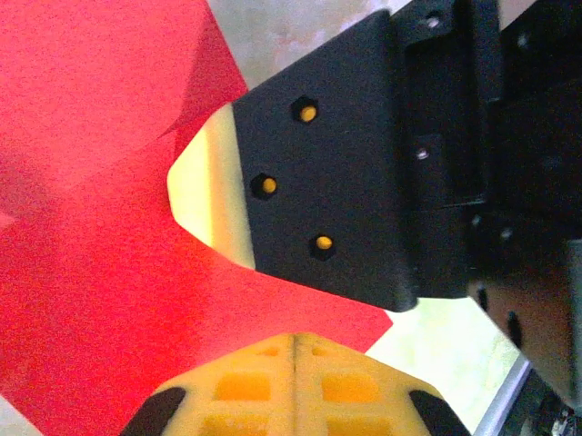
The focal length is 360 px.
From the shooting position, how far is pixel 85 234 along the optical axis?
0.093m

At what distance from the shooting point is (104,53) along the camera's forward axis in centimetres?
9.5

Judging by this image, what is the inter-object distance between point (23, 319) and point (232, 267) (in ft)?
0.186

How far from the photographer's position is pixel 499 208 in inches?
2.65

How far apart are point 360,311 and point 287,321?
40 millimetres

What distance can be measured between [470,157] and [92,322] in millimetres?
100

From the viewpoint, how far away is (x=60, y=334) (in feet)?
0.293

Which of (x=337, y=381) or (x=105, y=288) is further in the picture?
(x=105, y=288)

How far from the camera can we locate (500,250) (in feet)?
0.207

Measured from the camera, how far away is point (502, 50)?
6.6 centimetres

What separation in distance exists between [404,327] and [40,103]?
0.558 ft

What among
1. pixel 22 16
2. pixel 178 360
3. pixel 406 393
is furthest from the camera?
pixel 178 360

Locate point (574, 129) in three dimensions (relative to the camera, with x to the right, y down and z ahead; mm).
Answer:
(37, -12, 47)

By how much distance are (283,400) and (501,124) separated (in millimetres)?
63

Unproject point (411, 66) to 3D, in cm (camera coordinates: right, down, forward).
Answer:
(2.5, -3.1, 7.4)

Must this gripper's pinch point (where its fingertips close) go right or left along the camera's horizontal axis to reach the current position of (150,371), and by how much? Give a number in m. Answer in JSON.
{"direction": "left", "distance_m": 0.042}

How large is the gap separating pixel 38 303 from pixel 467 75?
0.361 feet

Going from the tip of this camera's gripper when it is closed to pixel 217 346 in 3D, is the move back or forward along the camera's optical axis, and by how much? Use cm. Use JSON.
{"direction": "forward", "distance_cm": 2.0}

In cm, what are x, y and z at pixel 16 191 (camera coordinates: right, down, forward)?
(-6.5, -0.6, 8.4)

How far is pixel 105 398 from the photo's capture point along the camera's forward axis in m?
0.096

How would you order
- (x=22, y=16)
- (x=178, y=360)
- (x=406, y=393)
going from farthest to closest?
(x=178, y=360) > (x=22, y=16) > (x=406, y=393)

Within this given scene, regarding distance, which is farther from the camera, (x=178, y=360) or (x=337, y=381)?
(x=178, y=360)

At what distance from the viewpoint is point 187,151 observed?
8.7 centimetres

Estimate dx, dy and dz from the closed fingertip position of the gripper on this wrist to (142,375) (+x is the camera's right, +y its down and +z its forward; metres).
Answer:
(-0.044, 0.015, 0.006)

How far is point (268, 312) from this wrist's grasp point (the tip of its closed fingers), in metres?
0.034

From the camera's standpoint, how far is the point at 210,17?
4.46 inches

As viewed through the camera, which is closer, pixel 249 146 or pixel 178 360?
pixel 249 146
